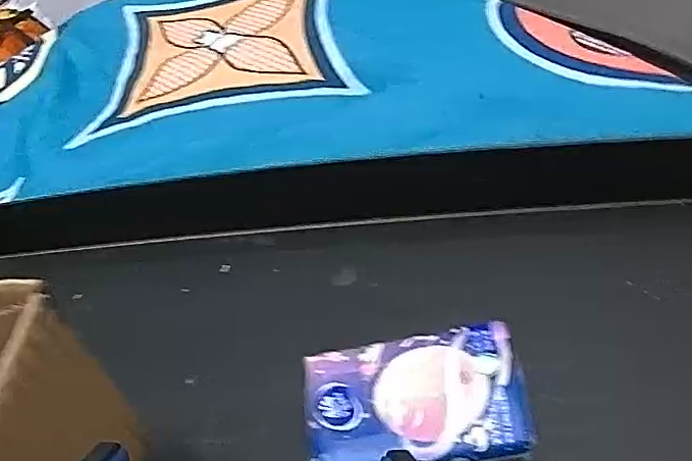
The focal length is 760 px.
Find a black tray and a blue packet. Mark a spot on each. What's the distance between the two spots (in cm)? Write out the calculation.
Black tray: pixel (663, 290), depth ≈ 25.9 cm
Blue packet: pixel (436, 396), depth ≈ 23.6 cm
Gap in the image plane ≈ 10.3 cm
Depth gap = 25.9 - 23.6 = 2.3 cm
Straight-line distance = √(gap in the image plane² + depth gap²) = √(10.3² + 2.3²) = 10.6 cm
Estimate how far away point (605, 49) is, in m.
0.374
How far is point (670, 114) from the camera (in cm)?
32.5
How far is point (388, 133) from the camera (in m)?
0.383
